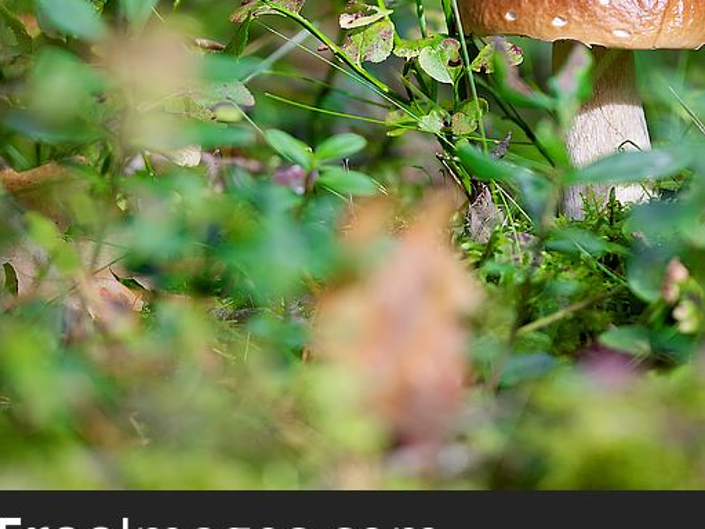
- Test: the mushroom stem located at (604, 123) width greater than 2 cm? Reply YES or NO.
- YES
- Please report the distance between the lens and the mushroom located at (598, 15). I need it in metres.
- 0.536 m
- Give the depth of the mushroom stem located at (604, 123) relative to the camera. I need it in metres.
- 0.600 m
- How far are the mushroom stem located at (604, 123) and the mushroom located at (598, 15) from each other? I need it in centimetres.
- 7.5 cm
